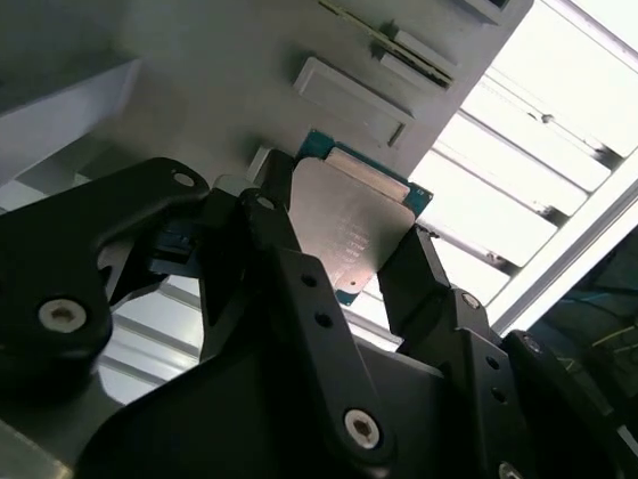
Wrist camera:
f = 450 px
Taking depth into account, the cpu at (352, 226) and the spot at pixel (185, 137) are 0.120 m apart.
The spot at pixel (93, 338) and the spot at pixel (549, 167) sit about 0.241 m from each other.
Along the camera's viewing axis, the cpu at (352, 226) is 0.144 m out.
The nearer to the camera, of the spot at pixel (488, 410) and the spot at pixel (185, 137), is the spot at pixel (488, 410).
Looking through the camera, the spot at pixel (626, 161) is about 0.235 m away.
